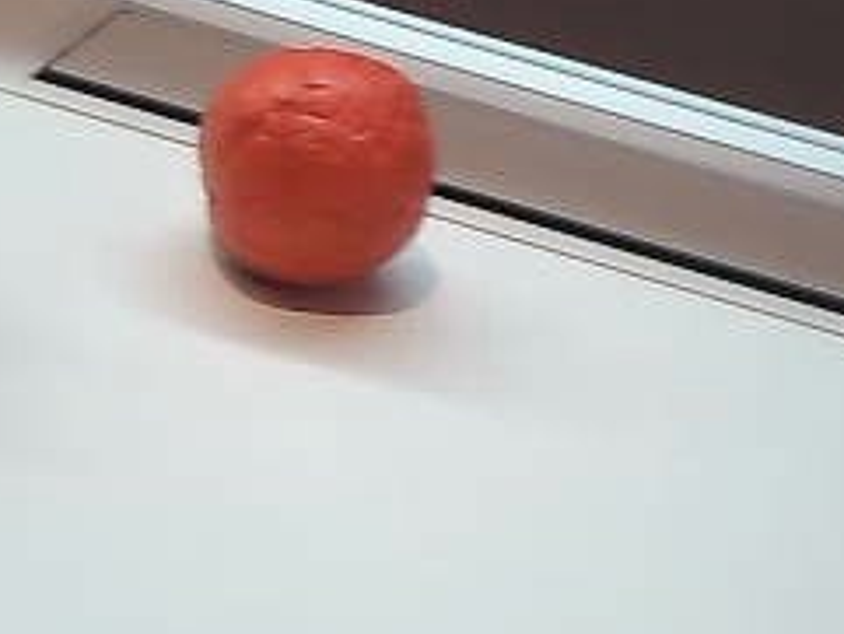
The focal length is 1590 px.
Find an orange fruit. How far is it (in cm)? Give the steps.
Location: (313, 134)
Edge pixels: (316, 50), (316, 281)
Span in pixels = 281 - 50 = 231 px
Physical span: about 6.9 cm
Distance from the camera = focal length * physical span / span in pixels = 1590 * 6.9 / 231 = 47.5 cm
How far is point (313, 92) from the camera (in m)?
0.460
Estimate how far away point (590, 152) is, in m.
0.638
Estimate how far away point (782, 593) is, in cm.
40.3
